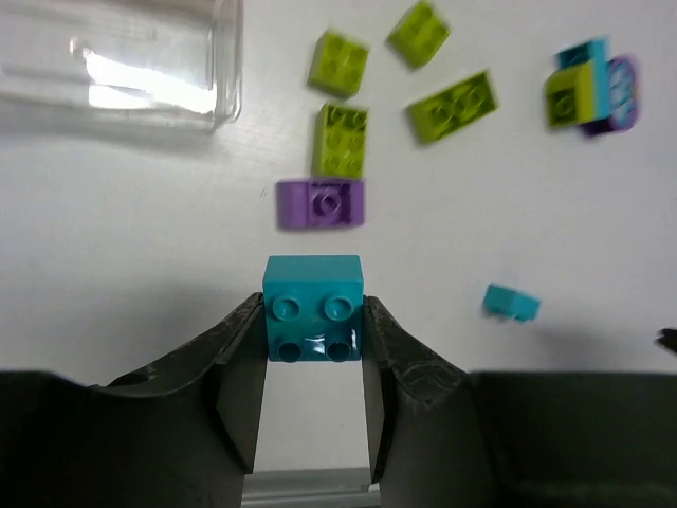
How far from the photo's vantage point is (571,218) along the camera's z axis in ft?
1.302

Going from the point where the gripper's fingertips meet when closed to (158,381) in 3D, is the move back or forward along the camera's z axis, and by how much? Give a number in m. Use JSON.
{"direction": "back", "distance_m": 0.078}

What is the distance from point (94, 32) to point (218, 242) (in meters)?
0.141

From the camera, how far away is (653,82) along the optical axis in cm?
41.5

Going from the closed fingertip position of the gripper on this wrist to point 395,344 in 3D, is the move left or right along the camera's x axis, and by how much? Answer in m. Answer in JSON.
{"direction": "right", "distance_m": 0.020}

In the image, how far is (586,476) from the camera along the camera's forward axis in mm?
29

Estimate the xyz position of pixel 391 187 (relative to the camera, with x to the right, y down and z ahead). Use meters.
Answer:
(0.047, -0.054, 0.321)

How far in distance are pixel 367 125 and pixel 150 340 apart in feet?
0.698

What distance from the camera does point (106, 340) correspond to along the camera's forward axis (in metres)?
0.261

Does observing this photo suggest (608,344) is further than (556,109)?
Yes

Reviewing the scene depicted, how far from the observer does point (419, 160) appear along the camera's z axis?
327 mm

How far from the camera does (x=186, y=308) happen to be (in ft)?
0.905

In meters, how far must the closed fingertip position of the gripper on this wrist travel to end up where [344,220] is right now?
0.147

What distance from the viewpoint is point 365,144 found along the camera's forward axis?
0.936 ft

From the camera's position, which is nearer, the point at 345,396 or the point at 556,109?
the point at 345,396

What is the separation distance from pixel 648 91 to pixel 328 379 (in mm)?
426

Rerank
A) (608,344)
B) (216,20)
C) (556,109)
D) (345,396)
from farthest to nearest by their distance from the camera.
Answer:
(608,344) → (556,109) → (345,396) → (216,20)

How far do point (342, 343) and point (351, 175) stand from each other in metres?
0.172

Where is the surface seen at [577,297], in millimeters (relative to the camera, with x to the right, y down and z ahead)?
(247, 40, 413)

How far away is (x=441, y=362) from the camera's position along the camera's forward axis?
87mm

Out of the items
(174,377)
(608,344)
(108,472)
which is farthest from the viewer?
(608,344)

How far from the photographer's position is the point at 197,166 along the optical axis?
26.7cm

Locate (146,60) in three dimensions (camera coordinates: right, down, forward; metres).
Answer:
(-0.111, -0.119, 0.249)

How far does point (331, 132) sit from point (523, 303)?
0.695ft

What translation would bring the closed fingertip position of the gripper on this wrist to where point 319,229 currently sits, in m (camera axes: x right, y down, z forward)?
(-0.002, -0.038, 0.154)

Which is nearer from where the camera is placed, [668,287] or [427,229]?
[427,229]

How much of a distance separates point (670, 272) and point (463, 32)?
0.368m
